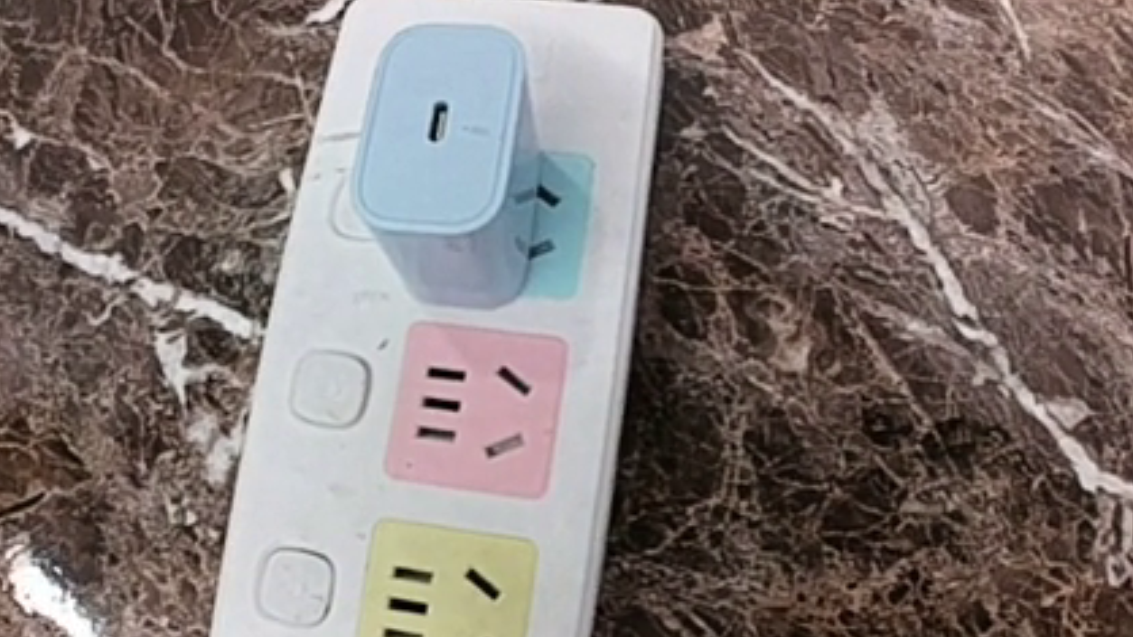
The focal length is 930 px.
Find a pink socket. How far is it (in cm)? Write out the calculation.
Location: (481, 391)
Opposite edges: (399, 398), (557, 421)
Size in pixels = √((557 - 399)² + (421 - 398)²) = 160 px
Real size ≈ 3.3 cm
Depth = focal length · real size / size in pixels = 930 · 3.3 / 160 = 19.2 cm
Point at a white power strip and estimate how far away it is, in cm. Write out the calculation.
Location: (405, 619)
Opposite edges: (233, 506), (601, 561)
Size in pixels = √((601 - 233)² + (561 - 506)²) = 372 px
Real size ≈ 7.7 cm
Depth = focal length · real size / size in pixels = 930 · 7.7 / 372 = 19.2 cm
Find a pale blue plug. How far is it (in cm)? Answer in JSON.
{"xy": [445, 174], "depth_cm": 15.5}
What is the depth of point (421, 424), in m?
0.190
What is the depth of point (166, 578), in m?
0.218
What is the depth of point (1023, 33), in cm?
23.1
